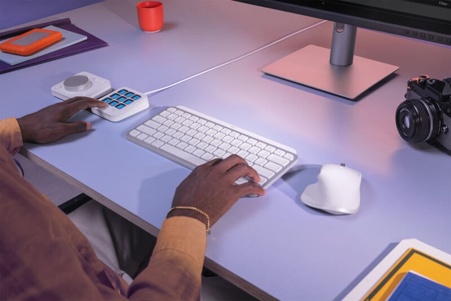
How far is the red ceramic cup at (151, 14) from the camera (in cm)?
130.4
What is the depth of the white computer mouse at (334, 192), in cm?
66.1
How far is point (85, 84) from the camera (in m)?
0.996
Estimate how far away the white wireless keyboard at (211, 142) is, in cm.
80.4
